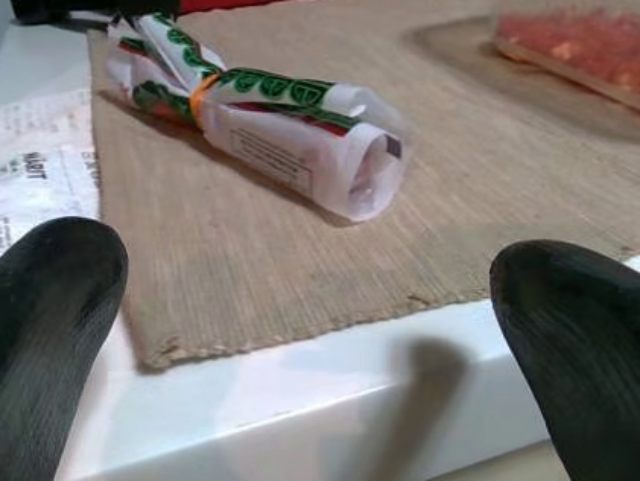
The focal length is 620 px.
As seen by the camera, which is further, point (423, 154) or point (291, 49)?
point (291, 49)

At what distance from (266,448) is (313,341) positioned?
0.083ft

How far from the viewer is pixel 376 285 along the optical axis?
158mm

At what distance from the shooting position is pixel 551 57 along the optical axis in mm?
269

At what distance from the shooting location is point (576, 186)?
19.7 cm

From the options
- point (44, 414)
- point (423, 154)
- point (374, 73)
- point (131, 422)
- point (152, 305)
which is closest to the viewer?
point (44, 414)

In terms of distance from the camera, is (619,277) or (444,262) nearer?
(619,277)

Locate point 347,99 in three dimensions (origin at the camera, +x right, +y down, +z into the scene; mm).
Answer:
(7, -38, 168)

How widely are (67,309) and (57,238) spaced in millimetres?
13

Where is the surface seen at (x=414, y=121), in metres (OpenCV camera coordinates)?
(0.036, -0.046, 0.244)

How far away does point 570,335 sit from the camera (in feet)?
0.281

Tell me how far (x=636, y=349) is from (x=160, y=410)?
0.088 m

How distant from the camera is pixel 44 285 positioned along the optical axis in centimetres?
7.4

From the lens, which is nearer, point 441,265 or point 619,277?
point 619,277

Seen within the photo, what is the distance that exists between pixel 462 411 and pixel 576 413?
61mm

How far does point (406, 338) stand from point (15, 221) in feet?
0.393

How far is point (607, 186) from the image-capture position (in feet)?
0.643

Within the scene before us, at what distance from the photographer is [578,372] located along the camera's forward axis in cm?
8.5

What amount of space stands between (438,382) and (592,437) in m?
0.055

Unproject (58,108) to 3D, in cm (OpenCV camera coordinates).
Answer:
(-11.9, -5.9, 26.9)

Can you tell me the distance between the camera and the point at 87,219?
96mm

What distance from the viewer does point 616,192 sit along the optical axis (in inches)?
7.62

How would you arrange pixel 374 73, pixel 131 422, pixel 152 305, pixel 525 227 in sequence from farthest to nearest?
pixel 374 73 > pixel 525 227 > pixel 152 305 > pixel 131 422
